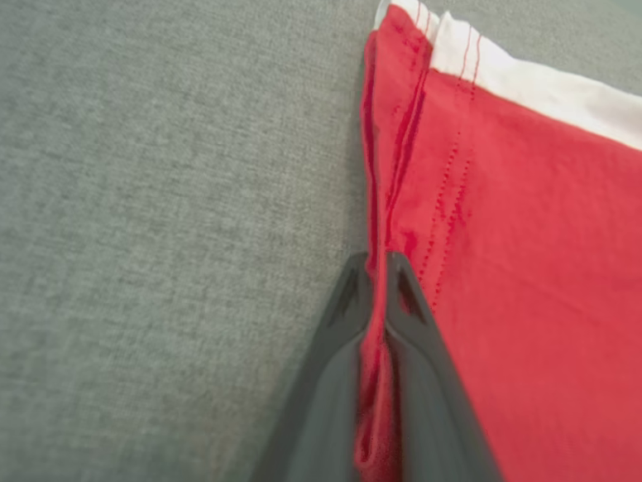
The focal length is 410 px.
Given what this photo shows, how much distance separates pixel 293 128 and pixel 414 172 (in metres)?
0.037

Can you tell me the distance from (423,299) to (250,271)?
0.041 meters

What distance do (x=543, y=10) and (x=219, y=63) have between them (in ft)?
0.600

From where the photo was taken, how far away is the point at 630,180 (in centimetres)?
12.5

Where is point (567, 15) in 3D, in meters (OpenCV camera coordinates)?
(0.137, -0.126, 0.210)

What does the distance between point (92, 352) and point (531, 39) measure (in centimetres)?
20.9

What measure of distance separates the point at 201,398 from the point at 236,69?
0.092 meters

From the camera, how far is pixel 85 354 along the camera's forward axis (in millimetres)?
84

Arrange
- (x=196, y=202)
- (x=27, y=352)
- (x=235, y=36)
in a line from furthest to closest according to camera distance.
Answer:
1. (x=235, y=36)
2. (x=196, y=202)
3. (x=27, y=352)

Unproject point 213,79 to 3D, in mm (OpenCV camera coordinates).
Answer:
(-30, -46, 119)

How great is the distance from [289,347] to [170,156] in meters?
0.056

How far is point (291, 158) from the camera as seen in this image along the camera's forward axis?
0.373 feet

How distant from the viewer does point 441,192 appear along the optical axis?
0.114 m

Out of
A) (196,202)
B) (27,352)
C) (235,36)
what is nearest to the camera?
(27,352)

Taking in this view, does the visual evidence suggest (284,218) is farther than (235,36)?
No

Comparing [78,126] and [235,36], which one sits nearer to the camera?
[78,126]

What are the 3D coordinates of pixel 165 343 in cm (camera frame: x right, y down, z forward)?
(-3.2, 2.1, 8.8)

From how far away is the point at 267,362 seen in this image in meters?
0.090

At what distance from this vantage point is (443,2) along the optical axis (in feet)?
0.569

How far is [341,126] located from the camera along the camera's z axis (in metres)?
0.124

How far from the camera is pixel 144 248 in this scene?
3.72 inches

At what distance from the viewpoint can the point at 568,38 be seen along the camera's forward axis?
0.634 ft
